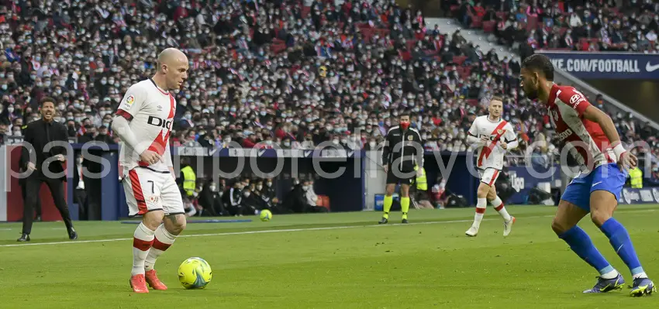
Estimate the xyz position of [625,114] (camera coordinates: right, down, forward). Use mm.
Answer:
(13229, -1803, 44812)

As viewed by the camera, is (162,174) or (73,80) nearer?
(162,174)

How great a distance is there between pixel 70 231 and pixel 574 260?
8740mm

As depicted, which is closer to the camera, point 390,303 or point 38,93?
point 390,303

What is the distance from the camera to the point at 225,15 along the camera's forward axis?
1481 inches

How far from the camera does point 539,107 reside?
41.7m

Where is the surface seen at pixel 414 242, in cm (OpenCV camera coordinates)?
(131, 136, 1547)

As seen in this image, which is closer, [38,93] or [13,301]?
[13,301]

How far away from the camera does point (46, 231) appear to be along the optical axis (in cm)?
1925

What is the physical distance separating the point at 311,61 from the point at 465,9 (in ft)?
45.9

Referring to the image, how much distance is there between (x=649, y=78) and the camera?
4728cm

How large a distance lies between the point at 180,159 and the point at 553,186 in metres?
13.5

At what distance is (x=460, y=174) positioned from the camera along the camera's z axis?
107ft

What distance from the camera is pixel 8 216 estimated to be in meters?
23.9

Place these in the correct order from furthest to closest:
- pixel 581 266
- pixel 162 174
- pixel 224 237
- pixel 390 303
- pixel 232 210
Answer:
pixel 232 210
pixel 224 237
pixel 581 266
pixel 162 174
pixel 390 303

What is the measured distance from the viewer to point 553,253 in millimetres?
12898

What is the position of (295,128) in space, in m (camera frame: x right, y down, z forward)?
(-1.04, -0.79, 30.86)

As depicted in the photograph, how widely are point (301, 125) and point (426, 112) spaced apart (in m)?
7.74

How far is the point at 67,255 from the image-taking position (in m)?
13.6

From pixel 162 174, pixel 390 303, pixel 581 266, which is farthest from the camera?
pixel 581 266

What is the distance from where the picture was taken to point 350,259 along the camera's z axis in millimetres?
12547

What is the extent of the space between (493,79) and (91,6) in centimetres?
1717

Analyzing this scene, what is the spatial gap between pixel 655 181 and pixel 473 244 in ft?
75.8
